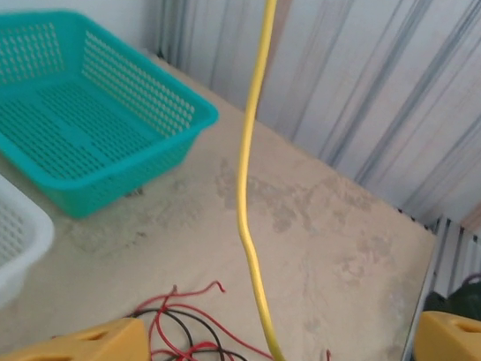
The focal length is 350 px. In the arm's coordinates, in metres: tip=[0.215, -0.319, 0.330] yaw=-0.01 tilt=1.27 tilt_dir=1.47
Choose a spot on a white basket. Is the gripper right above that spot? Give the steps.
White basket: at (24, 227)
Going straight down, the gripper lands: below the picture
Gap right in the picture ≈ -0.184 m
Gap up in the picture ≈ 0.169 m
Picture right, in the arm's axes = (cos(yaw), sin(yaw)) = (cos(-0.01), sin(-0.01)) = (1.000, -0.010)
Picture up, in the arm's axes = (-sin(yaw), cos(yaw)) = (0.010, 1.000)
Move = gap right × picture right + gap up × picture up = -0.184 × (1.000, -0.010) + 0.169 × (0.010, 1.000) = (-0.182, 0.171) m
Target = tip + move = (0.215, -0.319) + (-0.182, 0.171) = (0.033, -0.148) m
Distance to move = √((-0.182)² + 0.171²) = 0.250 m
Lined up (within 0.02 m)? 0.250 ≥ 0.02, so no
